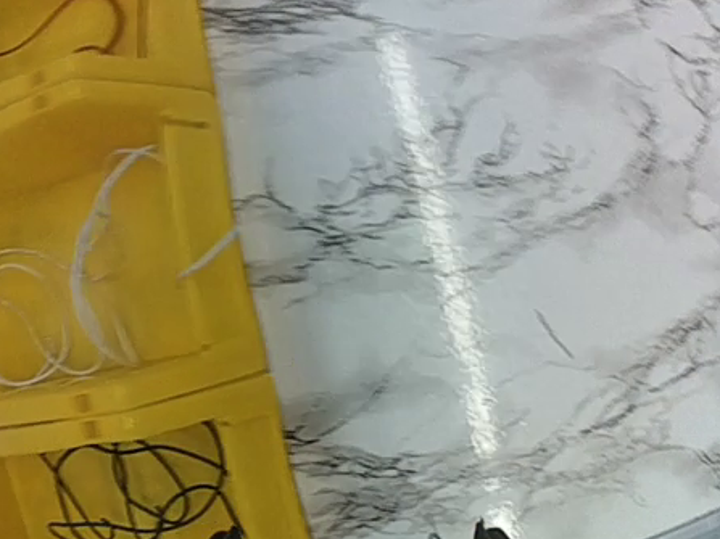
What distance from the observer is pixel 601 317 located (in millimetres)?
240

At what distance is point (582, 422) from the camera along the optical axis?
0.782ft

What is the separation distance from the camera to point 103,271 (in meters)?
0.244

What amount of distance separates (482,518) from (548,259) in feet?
0.418

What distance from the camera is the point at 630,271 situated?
0.788ft

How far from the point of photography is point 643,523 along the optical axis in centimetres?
23.5

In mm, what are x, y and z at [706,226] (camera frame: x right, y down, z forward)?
(177, -23, 240)

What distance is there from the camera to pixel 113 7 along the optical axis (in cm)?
25.0

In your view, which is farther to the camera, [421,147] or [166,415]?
[421,147]

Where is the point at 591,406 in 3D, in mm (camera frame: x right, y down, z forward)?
(111, 65, 239)

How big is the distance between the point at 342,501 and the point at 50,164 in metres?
0.209

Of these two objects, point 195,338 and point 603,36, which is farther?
point 603,36

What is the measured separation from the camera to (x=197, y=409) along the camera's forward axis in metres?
0.187

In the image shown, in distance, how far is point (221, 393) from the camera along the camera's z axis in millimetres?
196

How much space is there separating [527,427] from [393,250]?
0.104 metres

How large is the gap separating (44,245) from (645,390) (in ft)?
1.017

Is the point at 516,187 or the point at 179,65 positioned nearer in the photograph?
the point at 179,65

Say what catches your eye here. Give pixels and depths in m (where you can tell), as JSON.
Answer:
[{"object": "marble table", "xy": [633, 169], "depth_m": 0.242}, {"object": "black cables", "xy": [134, 497]}]
